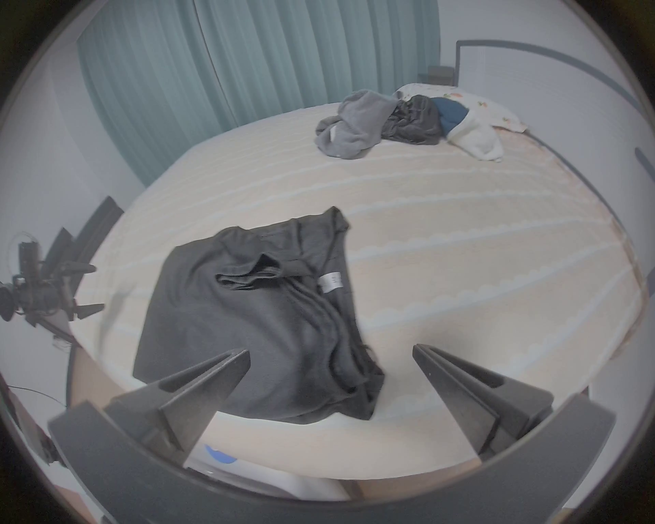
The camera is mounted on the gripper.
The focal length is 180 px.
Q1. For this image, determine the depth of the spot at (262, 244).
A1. About 214 mm.

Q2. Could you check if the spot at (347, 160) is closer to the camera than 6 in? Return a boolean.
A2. False

